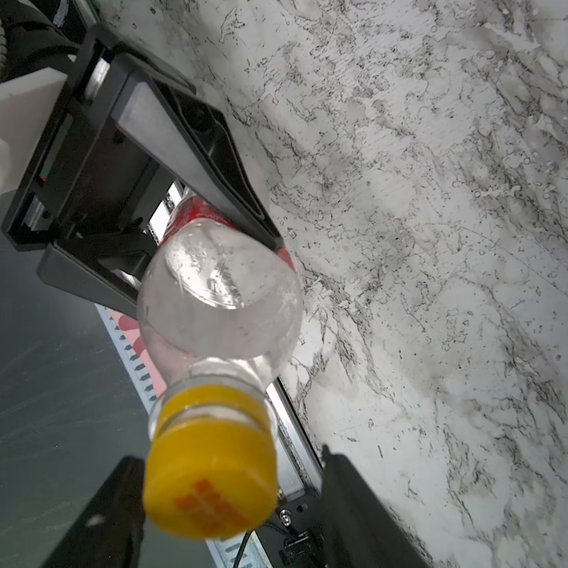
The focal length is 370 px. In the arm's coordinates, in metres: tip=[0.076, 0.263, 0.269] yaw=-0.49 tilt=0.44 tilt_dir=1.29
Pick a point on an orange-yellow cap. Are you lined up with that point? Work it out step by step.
Orange-yellow cap: pixel (210, 490)
Where the gripper would land: (241, 482)
Error right in the image ≈ -0.005 m
Error up in the image ≈ 0.010 m, ignoring height (the point only appears below the landing spot because of the viewpoint)
Image right, in the arm's axes = (cos(yaw), sin(yaw)) = (cos(-0.49), sin(-0.49)) = (0.882, -0.471)
Image up, in the arm's axes = (-sin(yaw), cos(yaw)) = (0.471, 0.882)
Move = error right · image right + error up · image up = -0.005 · (0.882, -0.471) + 0.010 · (0.471, 0.882) = (0.000, 0.011) m
Goal = tip + move = (0.076, 0.263) + (0.000, 0.011) = (0.076, 0.274) m
Length of the move = √(0.000² + 0.011²) = 0.011 m
Lined up (within 0.02 m)? 0.011 < 0.02, so yes
